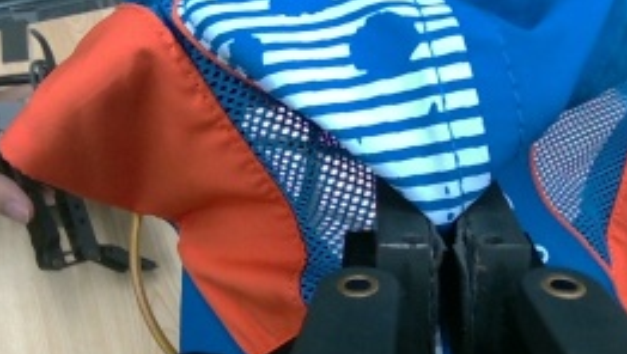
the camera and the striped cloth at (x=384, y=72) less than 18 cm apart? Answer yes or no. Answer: yes
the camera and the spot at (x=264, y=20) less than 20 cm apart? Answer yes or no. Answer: yes
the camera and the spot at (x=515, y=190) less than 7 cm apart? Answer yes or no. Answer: no
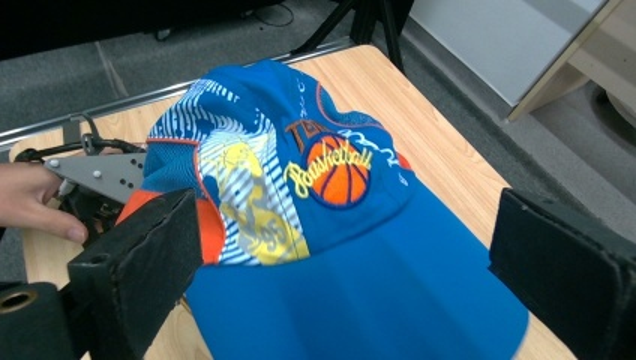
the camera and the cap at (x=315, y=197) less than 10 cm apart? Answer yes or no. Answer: no
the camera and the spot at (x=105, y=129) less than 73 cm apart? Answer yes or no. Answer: yes
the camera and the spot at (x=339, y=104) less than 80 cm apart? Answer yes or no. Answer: yes
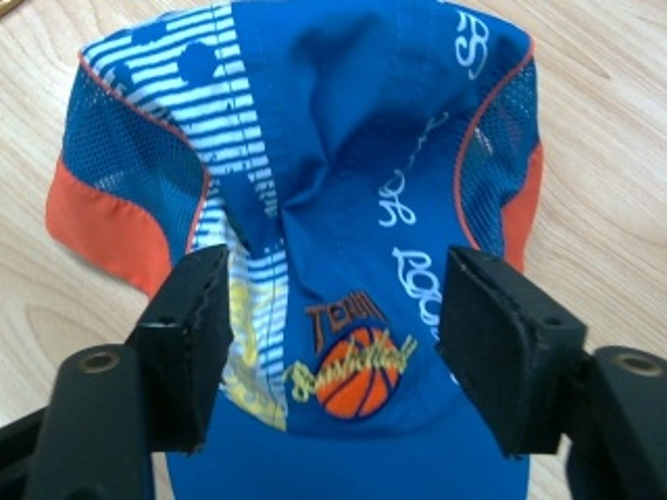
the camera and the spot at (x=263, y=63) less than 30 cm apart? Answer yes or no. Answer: yes
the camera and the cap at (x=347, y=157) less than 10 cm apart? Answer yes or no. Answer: no
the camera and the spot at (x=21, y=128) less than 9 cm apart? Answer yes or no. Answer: no
